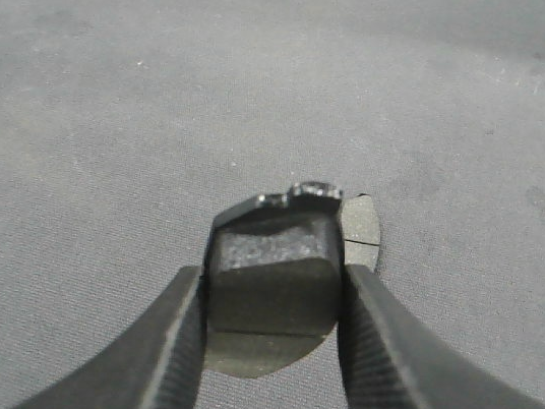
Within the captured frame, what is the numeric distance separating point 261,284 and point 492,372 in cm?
29.6

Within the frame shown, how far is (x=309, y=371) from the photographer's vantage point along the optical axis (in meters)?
0.35

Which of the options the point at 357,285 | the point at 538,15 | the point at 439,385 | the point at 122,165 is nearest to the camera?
the point at 439,385

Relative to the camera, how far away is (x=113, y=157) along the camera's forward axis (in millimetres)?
465

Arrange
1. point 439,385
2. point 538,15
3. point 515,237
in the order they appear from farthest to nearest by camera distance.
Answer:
point 538,15 > point 515,237 > point 439,385

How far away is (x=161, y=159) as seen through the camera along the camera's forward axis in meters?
0.47

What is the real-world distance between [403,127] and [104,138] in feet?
0.95

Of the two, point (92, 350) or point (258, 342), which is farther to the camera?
point (92, 350)

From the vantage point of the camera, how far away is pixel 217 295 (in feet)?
0.38

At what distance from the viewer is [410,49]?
22.57 inches

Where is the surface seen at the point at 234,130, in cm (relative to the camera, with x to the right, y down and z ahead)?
(-3.7, -7.2, 48.8)

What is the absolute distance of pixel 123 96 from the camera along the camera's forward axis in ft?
1.68

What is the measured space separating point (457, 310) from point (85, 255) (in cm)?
29.0

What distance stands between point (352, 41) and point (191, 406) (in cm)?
53.9

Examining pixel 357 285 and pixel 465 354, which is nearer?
pixel 357 285

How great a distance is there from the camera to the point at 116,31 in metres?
0.58

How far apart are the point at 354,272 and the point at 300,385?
0.26 meters

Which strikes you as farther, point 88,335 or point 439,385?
point 88,335

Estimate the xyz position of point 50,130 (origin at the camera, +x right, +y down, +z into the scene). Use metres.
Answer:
(-0.213, -0.071, 0.483)

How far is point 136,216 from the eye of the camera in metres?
0.43

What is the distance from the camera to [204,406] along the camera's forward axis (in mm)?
341

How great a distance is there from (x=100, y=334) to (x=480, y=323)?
0.908 ft

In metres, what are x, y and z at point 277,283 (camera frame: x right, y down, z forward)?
(0.001, 0.018, 0.114)
